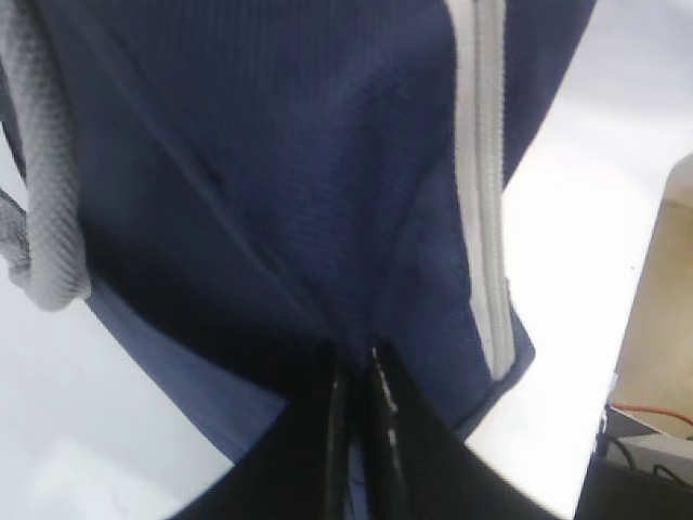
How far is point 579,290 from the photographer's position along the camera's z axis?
31.4 cm

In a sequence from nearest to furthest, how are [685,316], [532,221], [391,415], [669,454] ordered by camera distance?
[391,415], [532,221], [669,454], [685,316]

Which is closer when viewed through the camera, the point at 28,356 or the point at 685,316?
the point at 28,356

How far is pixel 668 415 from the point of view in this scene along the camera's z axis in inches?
40.75

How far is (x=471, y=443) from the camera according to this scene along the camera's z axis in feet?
0.900

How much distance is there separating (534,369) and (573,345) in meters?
0.029

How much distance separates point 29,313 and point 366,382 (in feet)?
0.830

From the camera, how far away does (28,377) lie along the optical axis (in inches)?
10.72

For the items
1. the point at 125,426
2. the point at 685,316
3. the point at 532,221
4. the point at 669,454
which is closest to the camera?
the point at 125,426

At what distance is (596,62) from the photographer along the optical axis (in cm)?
39.0

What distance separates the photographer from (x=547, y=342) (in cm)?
30.0

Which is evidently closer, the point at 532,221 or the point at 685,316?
the point at 532,221

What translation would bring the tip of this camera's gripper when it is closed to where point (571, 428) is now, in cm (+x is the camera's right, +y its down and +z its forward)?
(11.5, 6.2, 16.3)

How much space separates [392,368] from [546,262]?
0.245m

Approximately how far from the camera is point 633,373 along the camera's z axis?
1.070 meters

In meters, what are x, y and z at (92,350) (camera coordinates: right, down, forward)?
(-0.133, 0.056, 0.280)

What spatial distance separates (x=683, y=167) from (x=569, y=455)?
22.2 centimetres

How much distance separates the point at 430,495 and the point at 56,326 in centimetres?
27.4

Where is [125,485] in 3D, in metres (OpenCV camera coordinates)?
(-0.105, 0.116, 0.255)

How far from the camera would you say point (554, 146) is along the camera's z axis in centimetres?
35.6

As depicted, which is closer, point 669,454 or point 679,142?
point 679,142

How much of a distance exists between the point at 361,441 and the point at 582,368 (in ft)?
0.746

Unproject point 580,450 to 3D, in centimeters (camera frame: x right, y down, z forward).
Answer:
(12.1, 10.8, 27.8)

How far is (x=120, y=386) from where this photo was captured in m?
0.274

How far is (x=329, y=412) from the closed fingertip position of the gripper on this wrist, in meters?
0.034

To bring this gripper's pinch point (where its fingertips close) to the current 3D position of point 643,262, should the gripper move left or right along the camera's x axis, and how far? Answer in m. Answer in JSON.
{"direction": "right", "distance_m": 0.178}

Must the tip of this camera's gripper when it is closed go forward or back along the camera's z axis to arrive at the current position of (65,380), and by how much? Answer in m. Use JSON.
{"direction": "forward", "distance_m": 0.153}
